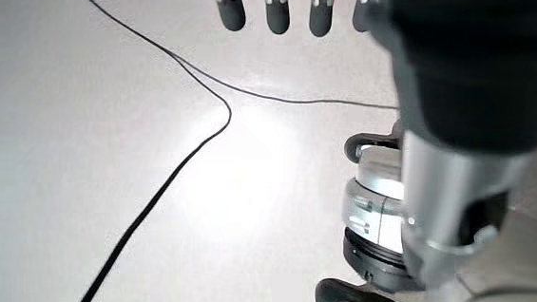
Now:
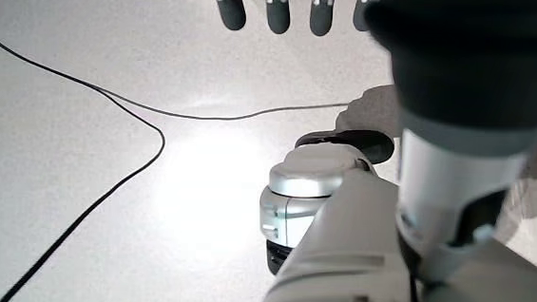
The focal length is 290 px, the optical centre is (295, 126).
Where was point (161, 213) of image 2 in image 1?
[211, 179]
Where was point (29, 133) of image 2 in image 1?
[107, 86]
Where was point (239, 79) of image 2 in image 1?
[303, 64]
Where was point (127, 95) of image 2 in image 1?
[197, 65]
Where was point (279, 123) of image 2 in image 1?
[336, 114]
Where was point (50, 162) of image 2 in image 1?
[121, 115]
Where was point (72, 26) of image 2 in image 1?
out of view
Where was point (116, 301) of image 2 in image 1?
[159, 251]
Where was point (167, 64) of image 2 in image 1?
[238, 40]
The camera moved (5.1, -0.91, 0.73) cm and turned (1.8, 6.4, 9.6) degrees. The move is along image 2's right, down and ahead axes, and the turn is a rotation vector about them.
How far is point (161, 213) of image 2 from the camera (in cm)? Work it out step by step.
Match in image 1: (211, 179)
Lens distortion: small
With the camera's turn undone = (211, 179) rotated by (-1.8, -6.4, -9.6) degrees = (185, 207)
Parallax in x = 185 - 161 = 24 px
Pixels from centre = 185 - 295 = -110 px
Depth = (focal length * move right - pixels from centre * move ahead) / parallax = (290 * 5.1 - (-110) * 0.73) / 24 = (1479 - (-80.3)) / 24 = 1559.3 / 24 = 65.0 cm
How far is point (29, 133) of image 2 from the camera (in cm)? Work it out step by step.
Match in image 1: (107, 86)
Lens distortion: too large to triangulate
Depth by eye ~ 70.9 cm
